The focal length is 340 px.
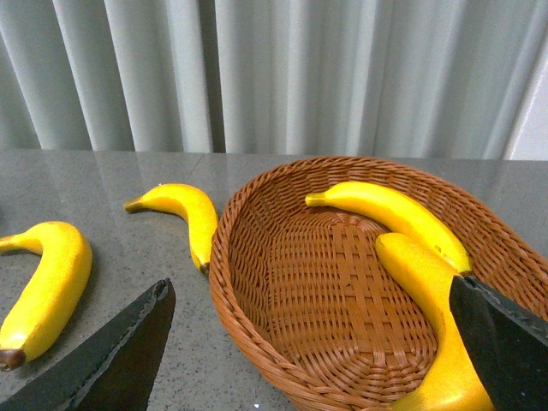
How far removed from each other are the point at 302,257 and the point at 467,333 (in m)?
0.259

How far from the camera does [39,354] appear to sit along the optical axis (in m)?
0.249

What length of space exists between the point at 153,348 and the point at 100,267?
0.307 metres

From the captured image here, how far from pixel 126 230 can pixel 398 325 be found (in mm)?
319

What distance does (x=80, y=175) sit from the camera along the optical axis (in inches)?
21.67

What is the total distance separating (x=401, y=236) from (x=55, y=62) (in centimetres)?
64.7

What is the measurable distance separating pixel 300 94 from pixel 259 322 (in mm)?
439

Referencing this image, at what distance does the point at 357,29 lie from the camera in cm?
55.1

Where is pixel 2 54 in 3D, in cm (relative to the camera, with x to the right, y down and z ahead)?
(-47.7, -27.3, 59.4)

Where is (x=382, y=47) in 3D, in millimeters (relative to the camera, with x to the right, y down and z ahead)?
(176, -267, 556)

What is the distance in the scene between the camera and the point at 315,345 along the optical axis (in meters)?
0.259

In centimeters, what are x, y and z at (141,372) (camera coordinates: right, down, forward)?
(-3.2, 3.8, 8.0)

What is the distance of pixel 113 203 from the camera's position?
0.471 m

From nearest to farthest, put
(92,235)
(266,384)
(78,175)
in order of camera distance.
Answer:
(266,384), (92,235), (78,175)

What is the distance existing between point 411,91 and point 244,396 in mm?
567

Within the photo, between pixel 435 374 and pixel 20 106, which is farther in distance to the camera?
pixel 20 106

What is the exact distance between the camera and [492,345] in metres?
0.083

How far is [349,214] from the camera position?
1.366 ft

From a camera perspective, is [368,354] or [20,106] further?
[20,106]

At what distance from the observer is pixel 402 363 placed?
0.246m

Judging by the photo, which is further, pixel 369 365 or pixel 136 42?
pixel 136 42

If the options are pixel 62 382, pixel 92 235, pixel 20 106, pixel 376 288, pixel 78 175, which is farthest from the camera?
pixel 20 106

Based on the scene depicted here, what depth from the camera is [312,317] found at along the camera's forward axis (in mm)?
282
